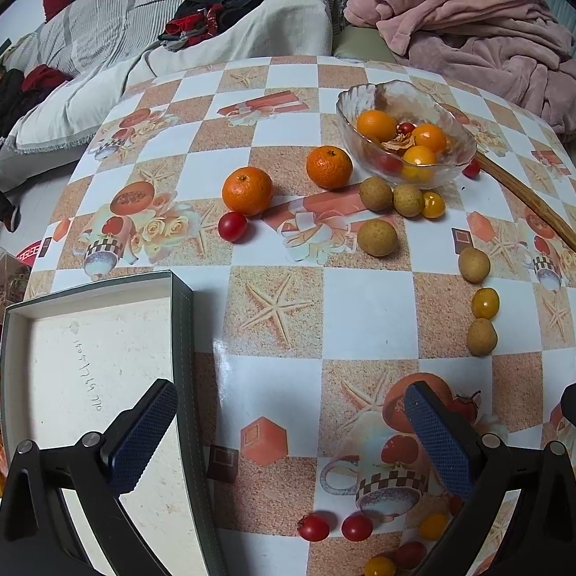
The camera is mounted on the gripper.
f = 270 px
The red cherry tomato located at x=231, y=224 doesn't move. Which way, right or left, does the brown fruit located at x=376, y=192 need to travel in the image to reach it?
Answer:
left
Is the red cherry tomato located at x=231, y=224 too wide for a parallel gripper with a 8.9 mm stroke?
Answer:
yes
